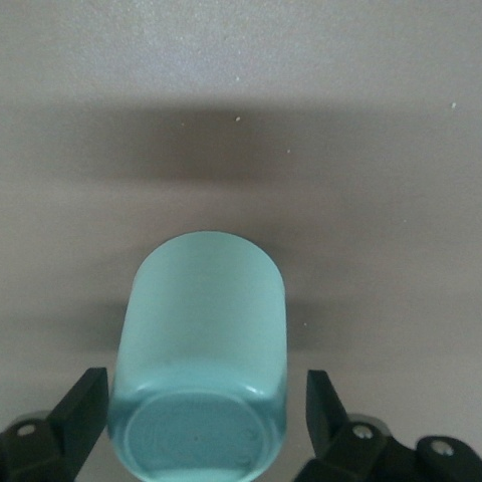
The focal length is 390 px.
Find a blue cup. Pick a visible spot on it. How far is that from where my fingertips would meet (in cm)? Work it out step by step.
Where the fingertips would meet: at (210, 384), depth: about 16.4 cm
Blue cup: at (197, 406), depth: about 11.2 cm
Ahead = object depth - fingertip depth = 11.2 - 16.4 = -5.2 cm
Right of the fingertips: about -0.1 cm
Down from the fingertips: about -1.2 cm
Total distance = sqrt(ahead^2 + right^2 + down^2) = sqrt((-5.2)^2 + (-0.1)^2 + (-1.2)^2) = 5.3 cm
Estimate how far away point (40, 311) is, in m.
0.193
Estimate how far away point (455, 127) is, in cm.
16.2
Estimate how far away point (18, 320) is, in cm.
19.4
